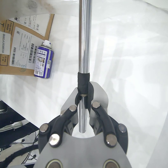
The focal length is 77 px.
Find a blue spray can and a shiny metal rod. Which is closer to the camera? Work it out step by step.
Blue spray can: pixel (44, 62), depth ≈ 23.5 cm
Shiny metal rod: pixel (84, 36), depth ≈ 8.8 cm
Compare the depths: 8.8 < 23.5
Closer: shiny metal rod
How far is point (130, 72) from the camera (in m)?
0.158
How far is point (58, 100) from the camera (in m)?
0.257
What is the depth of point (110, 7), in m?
0.166
